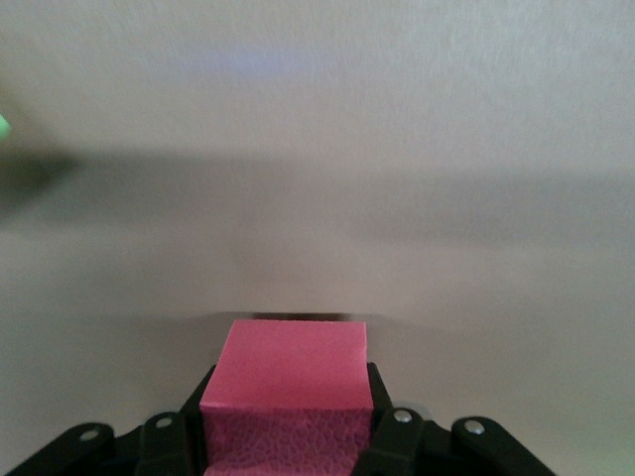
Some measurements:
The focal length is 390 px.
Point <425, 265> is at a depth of 7.0in.
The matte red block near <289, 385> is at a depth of 4.8in.
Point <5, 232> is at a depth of 6.8in.
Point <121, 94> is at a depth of 6.0in.
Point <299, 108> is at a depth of 6.1in.
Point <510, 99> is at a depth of 6.1in.
